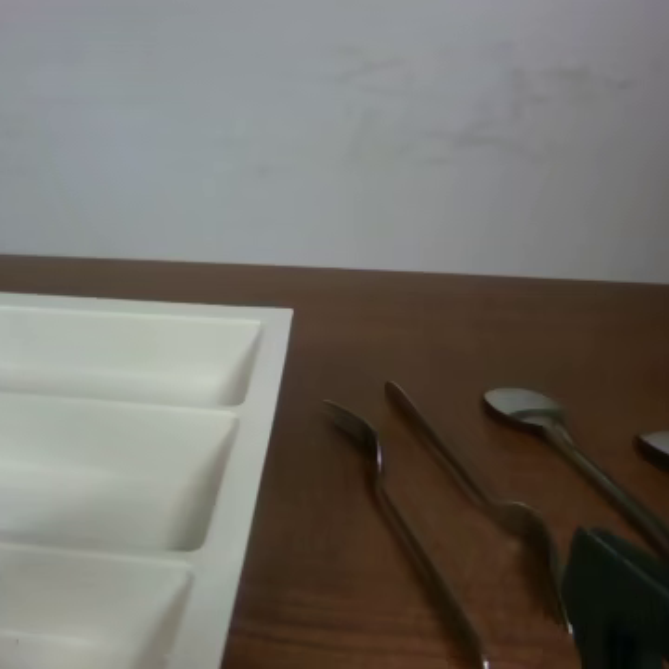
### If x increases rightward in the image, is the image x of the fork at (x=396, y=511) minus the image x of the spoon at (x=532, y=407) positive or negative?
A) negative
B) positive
A

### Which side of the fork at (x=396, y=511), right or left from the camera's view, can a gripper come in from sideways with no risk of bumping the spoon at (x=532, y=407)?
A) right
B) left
B

